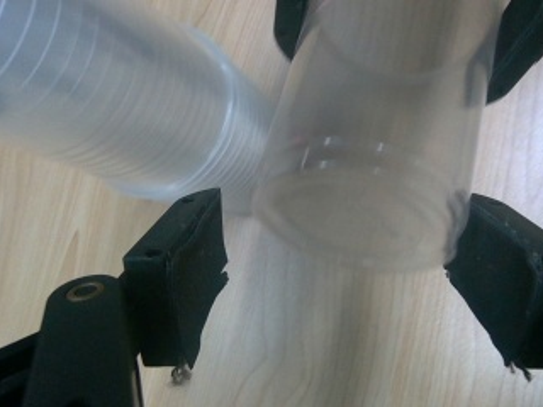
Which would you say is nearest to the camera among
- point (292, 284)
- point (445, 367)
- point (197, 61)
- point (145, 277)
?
point (145, 277)

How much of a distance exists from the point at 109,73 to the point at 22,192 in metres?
0.249

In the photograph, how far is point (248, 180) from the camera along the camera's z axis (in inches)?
6.71

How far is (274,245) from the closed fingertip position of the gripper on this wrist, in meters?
0.112

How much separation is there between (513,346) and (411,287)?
122mm

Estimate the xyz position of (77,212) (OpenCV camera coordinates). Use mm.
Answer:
(-139, 7, 275)

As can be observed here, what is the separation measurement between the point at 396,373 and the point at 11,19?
206 millimetres

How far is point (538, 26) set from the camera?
0.309ft

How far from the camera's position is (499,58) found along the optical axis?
0.109 metres

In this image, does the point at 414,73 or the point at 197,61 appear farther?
the point at 197,61

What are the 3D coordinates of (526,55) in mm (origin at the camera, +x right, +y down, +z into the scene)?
(76, -44, 103)

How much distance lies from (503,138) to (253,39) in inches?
6.36

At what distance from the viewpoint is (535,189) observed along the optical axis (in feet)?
0.571

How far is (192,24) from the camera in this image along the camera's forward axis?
0.849ft

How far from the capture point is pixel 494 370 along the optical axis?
173 mm

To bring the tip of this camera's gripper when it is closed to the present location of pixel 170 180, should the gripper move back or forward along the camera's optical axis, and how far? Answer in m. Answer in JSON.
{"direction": "forward", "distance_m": 0.026}

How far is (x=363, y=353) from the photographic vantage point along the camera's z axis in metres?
0.195

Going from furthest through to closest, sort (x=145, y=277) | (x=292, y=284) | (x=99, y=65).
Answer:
(x=292, y=284) → (x=99, y=65) → (x=145, y=277)

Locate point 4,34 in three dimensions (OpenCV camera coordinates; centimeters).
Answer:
(-5.2, -3.3, 7.6)

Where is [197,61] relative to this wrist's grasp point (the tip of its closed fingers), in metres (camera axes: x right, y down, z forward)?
(-0.045, -0.055, 0.016)

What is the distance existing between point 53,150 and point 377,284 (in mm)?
160

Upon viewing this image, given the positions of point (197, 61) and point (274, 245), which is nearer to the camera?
point (197, 61)

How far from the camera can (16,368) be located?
64mm

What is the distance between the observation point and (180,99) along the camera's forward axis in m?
0.119

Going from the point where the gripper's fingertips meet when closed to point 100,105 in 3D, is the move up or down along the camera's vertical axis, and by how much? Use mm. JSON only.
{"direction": "up", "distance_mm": 32}
